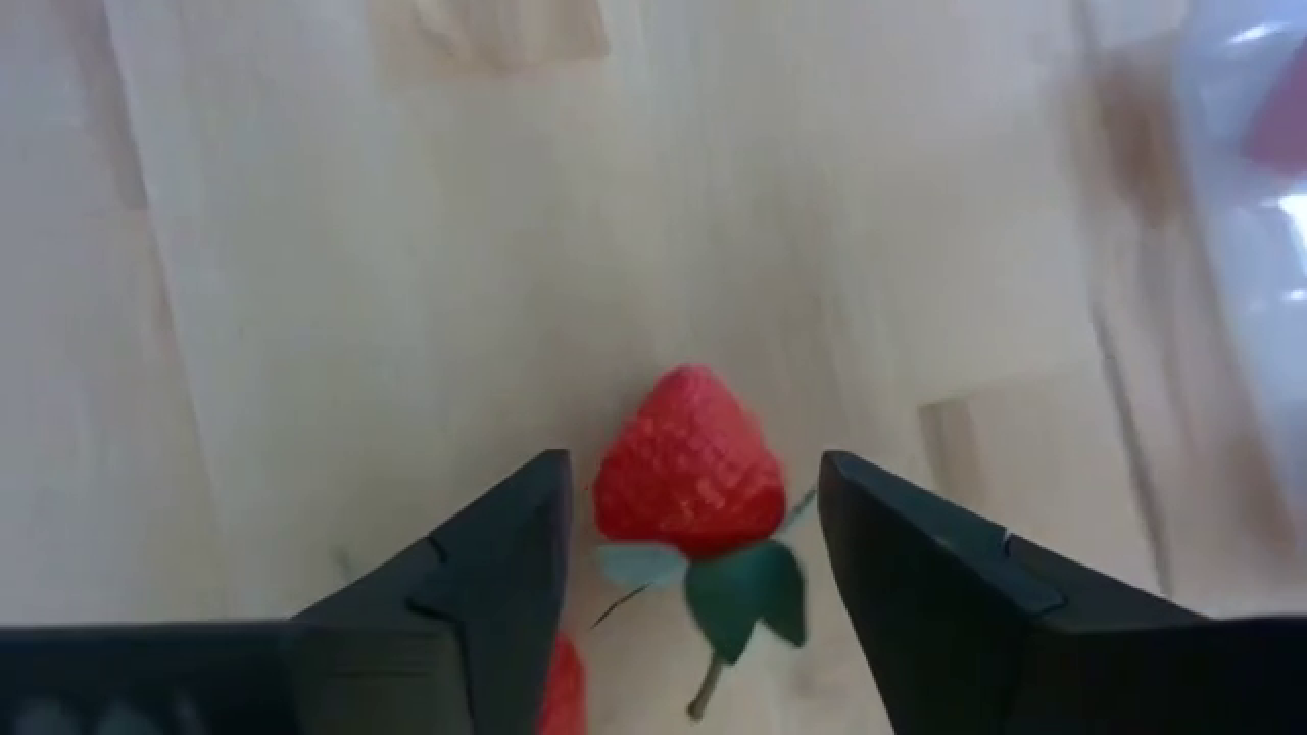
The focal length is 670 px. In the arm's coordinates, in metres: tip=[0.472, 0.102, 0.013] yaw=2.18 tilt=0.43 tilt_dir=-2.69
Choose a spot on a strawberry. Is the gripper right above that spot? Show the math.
Strawberry: pixel (689, 480)
Going straight down, the gripper lands at: (715, 483)
Gap right in the picture ≈ -0.005 m
Gap up in the picture ≈ 0.001 m
Picture right, in the arm's axes = (cos(yaw), sin(yaw)) = (cos(2.18), sin(2.18)) = (-0.572, 0.820)
Picture up, in the arm's axes = (-sin(yaw), cos(yaw)) = (-0.820, -0.572)
Move = gap right · picture right + gap up · picture up = -0.005 · (-0.572, 0.820) + 0.001 · (-0.820, -0.572) = (0.002, -0.005) m
Target = tip + move = (0.472, 0.102) + (0.002, -0.005) = (0.474, 0.097) m
Length of the move = √(0.002² + (-0.005)²) = 0.005 m
Lined up (within 0.02 m)? 0.005 < 0.02, so yes
